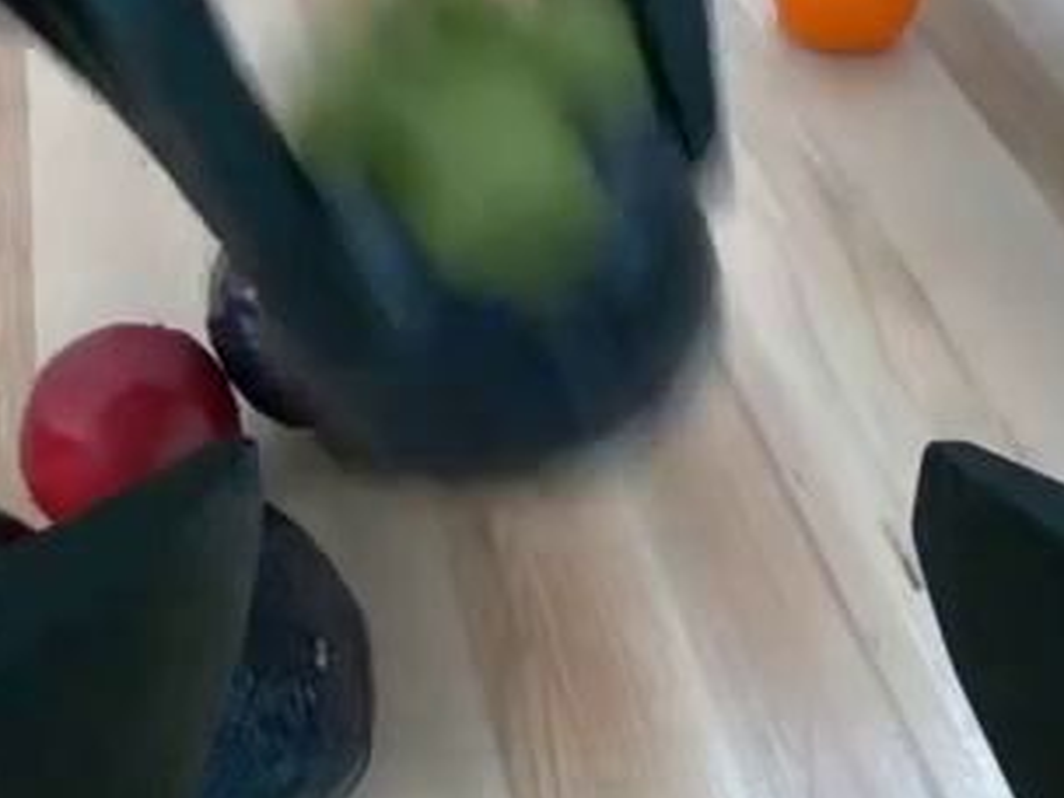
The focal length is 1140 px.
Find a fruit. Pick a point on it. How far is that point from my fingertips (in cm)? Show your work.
Where the fingertips would meet: at (595, 487), depth ≈ 10.9 cm
Fruit: at (127, 407), depth ≈ 22.1 cm
Forward = object depth - fingertip depth = 22.1 - 10.9 = 11.2 cm
Right of the fingertips ≈ -8.0 cm
Down from the fingertips ≈ 0.4 cm
Distance = √(forward² + right² + down²) = √(11.2² + (-8.0)² + 0.4²) = 13.8 cm
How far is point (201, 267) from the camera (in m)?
0.300
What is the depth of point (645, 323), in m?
0.130
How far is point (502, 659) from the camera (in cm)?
23.2
